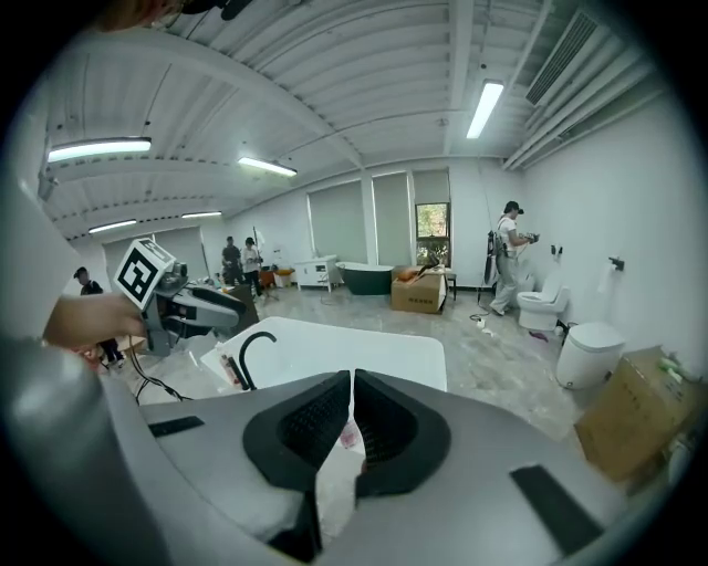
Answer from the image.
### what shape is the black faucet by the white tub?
it's curved over like a hook.

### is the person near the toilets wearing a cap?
yes, they have a dark cap on.

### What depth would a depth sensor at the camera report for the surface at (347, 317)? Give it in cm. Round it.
264 centimetres or so.

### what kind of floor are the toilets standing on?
a shiny grey tiled floor

